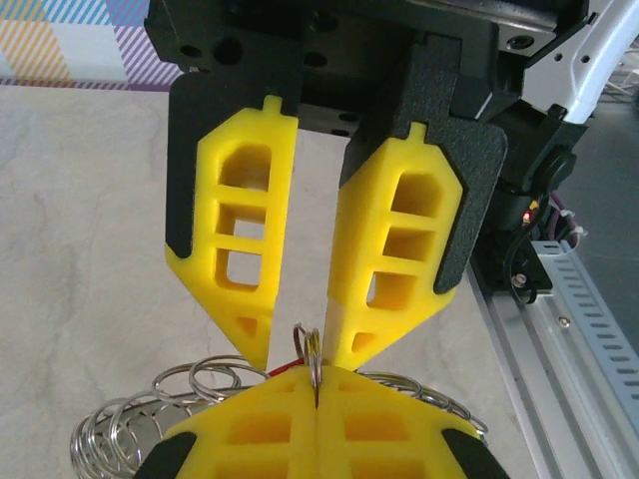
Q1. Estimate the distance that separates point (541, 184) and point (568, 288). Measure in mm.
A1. 124 mm

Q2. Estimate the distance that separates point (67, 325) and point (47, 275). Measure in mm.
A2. 64 mm

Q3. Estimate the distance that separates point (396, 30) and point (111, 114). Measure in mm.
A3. 571 mm

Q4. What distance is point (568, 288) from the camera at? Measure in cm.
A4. 38.7 cm

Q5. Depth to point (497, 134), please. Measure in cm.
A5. 8.4 cm

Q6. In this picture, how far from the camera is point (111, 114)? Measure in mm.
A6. 546 mm

